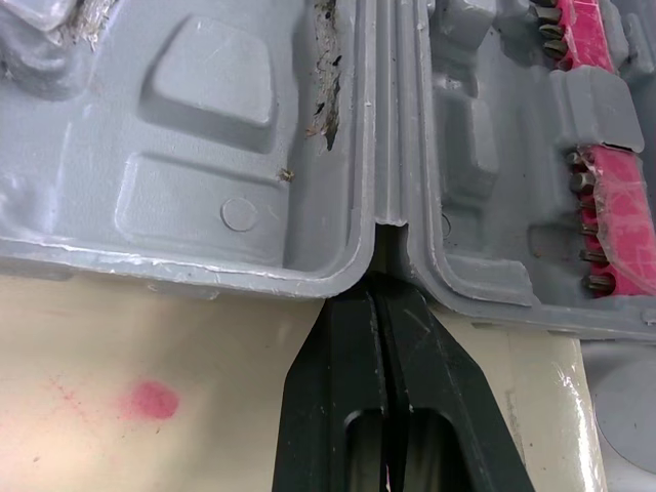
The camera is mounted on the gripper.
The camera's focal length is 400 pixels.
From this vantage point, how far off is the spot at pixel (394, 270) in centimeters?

8.3

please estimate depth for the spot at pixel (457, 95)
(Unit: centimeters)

11.7

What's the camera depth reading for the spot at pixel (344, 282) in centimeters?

7.1

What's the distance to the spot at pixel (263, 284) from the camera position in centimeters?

6.6

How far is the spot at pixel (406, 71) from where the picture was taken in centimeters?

9.3

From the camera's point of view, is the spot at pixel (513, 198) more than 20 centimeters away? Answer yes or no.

No.

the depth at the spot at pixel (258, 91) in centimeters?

9.3

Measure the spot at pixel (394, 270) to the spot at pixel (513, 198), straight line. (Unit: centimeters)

5.7

